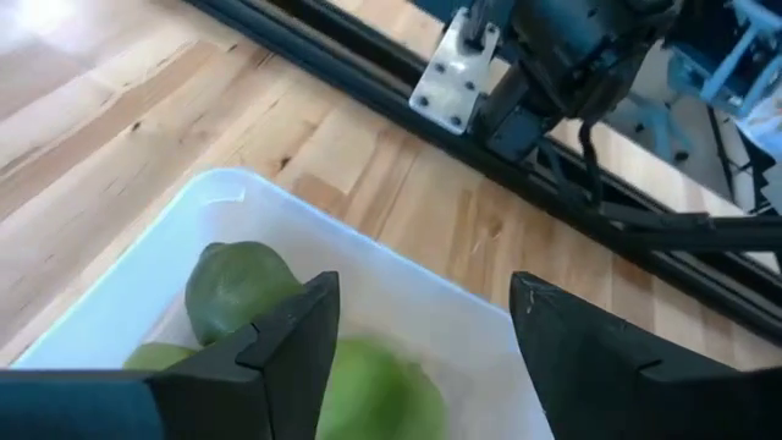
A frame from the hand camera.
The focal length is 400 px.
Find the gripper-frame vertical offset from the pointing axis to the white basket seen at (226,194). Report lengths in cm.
up 0.9 centimetres
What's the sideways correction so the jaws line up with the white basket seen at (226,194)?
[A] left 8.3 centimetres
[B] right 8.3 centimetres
[A] left 8.3 centimetres
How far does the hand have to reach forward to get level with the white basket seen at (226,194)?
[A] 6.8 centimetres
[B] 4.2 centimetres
[A] 6.8 centimetres
